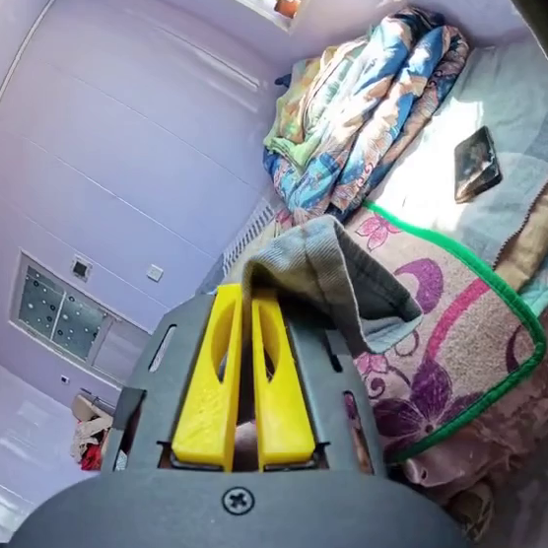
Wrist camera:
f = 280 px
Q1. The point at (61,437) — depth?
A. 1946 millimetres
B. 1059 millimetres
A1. A.

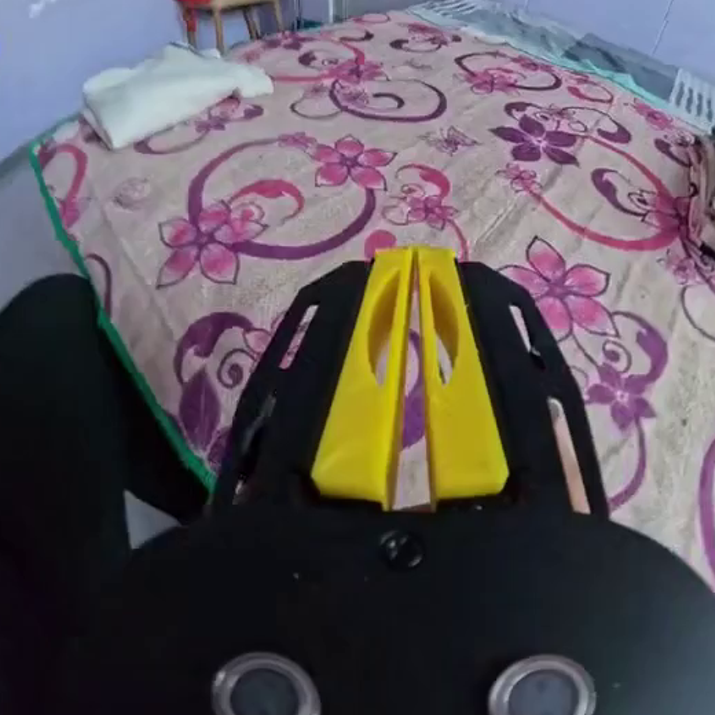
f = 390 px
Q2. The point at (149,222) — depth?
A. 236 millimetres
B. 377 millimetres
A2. B.

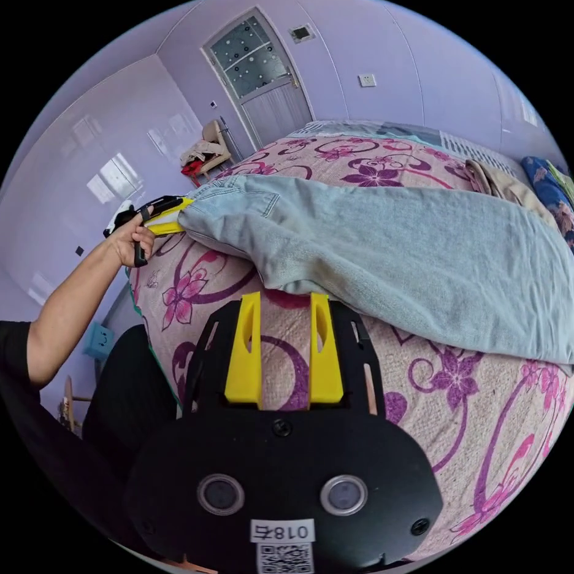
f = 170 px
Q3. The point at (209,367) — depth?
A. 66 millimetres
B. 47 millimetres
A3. A.

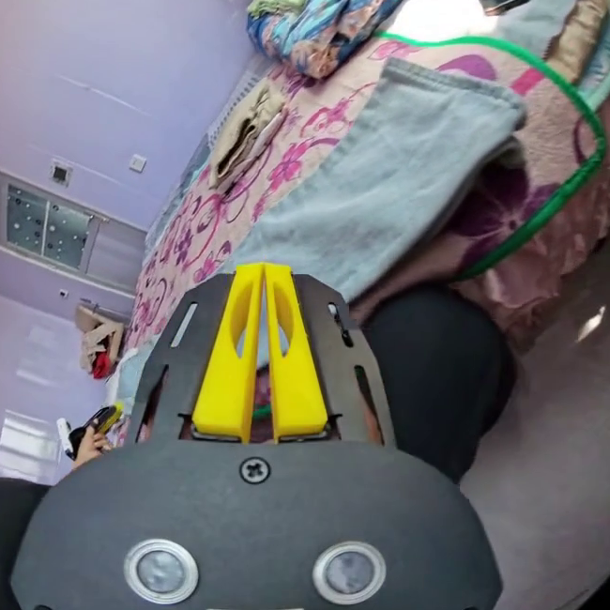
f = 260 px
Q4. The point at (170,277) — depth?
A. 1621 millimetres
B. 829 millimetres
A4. B.

